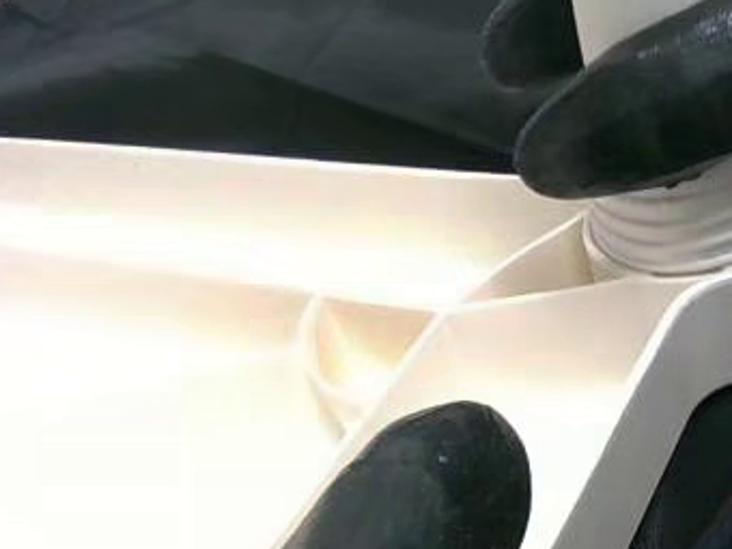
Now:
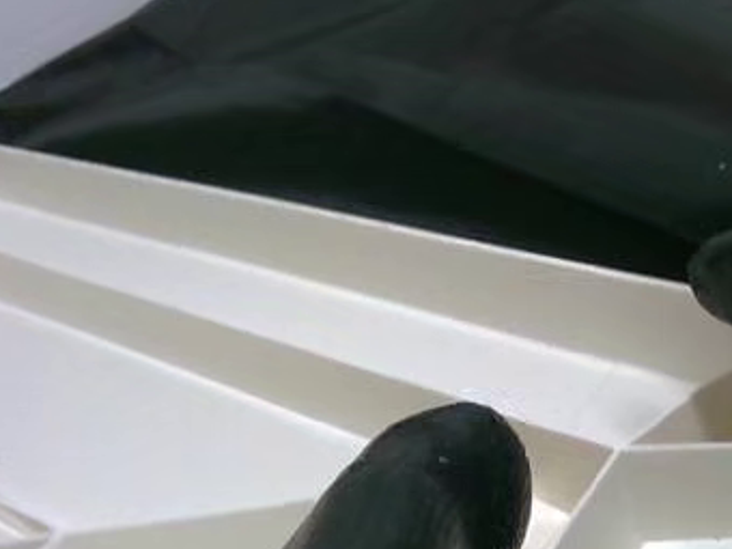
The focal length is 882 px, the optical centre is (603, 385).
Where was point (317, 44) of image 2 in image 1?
[189, 6]
